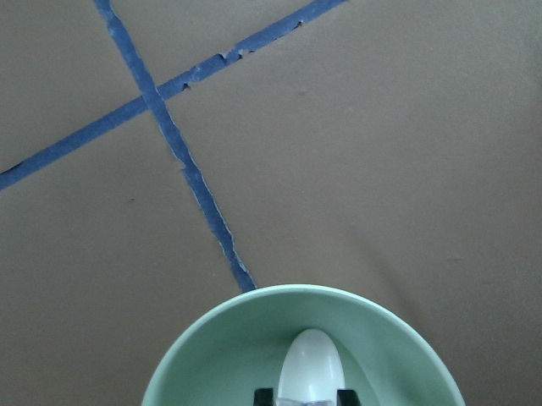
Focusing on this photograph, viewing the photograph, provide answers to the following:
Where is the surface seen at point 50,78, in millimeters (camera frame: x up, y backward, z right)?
(76, -240, -136)

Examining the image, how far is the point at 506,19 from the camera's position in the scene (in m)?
0.224

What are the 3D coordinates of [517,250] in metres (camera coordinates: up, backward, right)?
(-0.026, -0.210, 0.132)

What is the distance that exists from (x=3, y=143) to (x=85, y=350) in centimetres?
13.4

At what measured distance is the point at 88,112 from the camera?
23.6 cm

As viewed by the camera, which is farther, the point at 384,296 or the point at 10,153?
the point at 10,153

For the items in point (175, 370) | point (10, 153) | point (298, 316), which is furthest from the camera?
point (10, 153)

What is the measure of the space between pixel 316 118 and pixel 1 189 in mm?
193

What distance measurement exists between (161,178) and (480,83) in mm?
190

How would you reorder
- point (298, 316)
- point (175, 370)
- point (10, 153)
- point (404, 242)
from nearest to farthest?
point (175, 370)
point (298, 316)
point (404, 242)
point (10, 153)

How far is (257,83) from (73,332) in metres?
0.179

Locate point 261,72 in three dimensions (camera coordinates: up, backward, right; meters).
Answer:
(0.076, -0.231, -0.006)

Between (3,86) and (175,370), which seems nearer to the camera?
(175,370)

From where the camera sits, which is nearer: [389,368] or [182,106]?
[389,368]

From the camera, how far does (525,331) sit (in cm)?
20.5

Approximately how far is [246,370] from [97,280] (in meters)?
0.099

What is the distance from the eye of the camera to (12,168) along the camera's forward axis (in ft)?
0.774

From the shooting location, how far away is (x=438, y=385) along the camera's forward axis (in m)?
0.158

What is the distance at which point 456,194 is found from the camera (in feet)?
0.707

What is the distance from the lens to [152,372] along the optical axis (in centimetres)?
21.8

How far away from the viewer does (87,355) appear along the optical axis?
0.221 m

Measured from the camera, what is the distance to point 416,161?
0.718 feet

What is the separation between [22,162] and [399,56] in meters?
0.232
